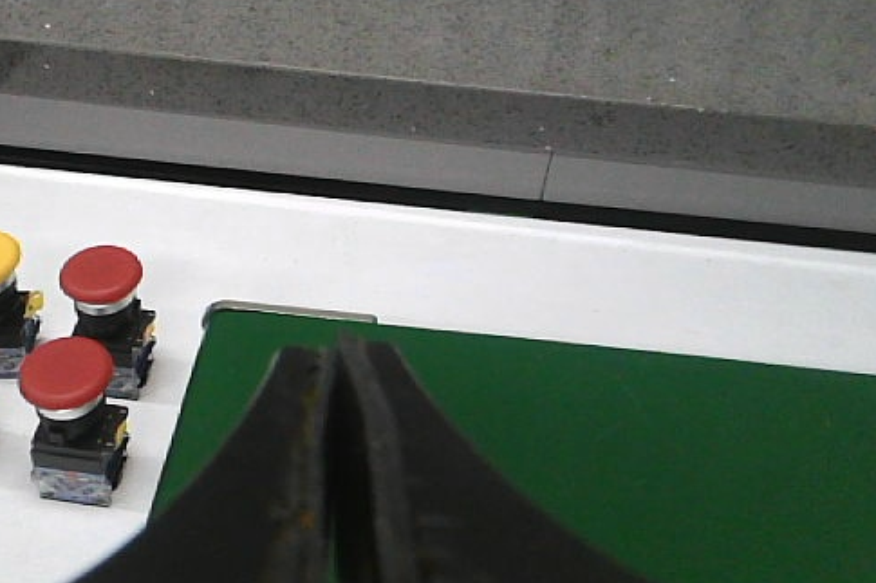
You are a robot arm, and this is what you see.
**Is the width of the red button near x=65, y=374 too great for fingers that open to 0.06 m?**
No

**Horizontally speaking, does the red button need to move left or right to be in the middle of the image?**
Right

